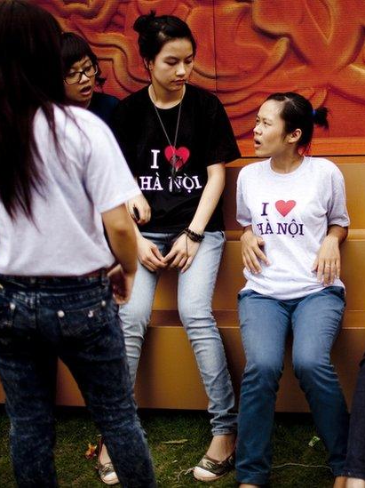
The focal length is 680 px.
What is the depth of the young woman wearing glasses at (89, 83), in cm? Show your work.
Edges: (63, 34), (110, 124)
Actual span ≈ 43.4 cm
Span in pixels = √((110 − 63)² + (124 − 34)²) = 102 px
Depth = focal length × actual span / span in pixels = 680 × 43.4 / 102 = 289.3 cm
